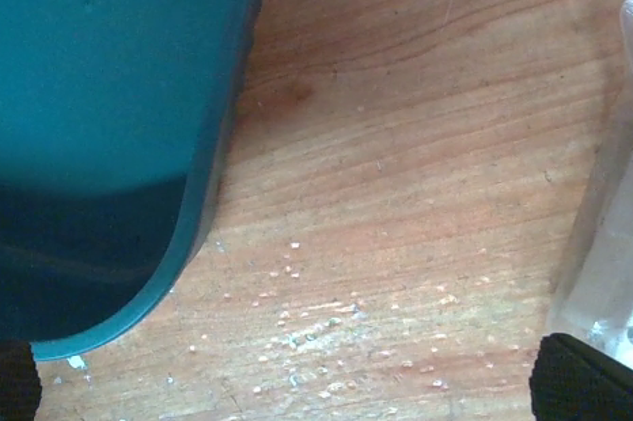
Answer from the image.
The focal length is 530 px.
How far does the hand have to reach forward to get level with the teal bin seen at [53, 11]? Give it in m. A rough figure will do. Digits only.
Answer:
0.15
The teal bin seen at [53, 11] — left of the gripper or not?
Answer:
Yep.
